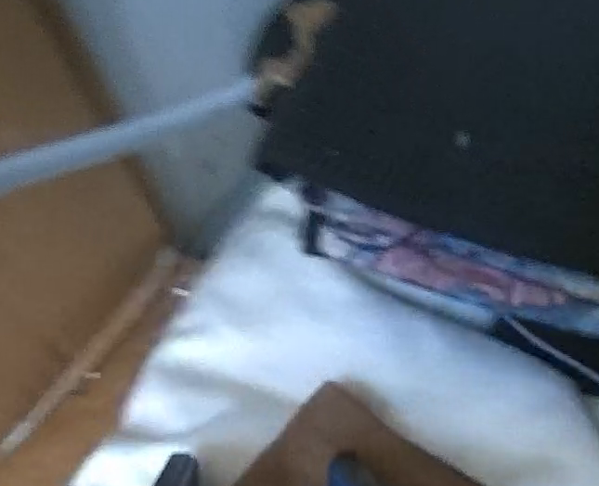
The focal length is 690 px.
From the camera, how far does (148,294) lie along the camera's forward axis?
8.45 inches

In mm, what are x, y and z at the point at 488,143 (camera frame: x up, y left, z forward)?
(17, -32, 115)

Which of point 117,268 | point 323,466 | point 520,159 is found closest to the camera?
point 520,159

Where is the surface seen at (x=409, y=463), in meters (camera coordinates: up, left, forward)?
(-0.054, -0.028, 0.163)

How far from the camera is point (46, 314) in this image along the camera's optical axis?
18.9 centimetres

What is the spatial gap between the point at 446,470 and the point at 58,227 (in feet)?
0.396

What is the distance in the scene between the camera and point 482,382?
7.15 inches

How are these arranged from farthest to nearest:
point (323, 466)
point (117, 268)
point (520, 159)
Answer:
point (117, 268) → point (323, 466) → point (520, 159)

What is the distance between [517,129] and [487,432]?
0.093 metres

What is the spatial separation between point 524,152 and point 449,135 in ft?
0.047

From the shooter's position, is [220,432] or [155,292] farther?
[155,292]

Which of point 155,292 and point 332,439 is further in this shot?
point 155,292

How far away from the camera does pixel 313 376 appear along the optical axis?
185 mm

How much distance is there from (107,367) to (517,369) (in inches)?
4.75

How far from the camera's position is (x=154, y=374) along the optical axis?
18.8cm

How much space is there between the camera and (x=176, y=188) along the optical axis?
0.210 m

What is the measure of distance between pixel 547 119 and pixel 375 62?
3.7 centimetres

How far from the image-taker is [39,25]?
0.473 feet

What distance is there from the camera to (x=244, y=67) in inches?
8.40

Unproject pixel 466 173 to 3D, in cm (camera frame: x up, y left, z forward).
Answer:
(1.2, -2.8, 11.6)

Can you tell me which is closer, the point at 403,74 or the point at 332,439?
the point at 403,74

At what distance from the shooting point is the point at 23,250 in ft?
0.574

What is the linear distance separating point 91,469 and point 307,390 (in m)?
0.062
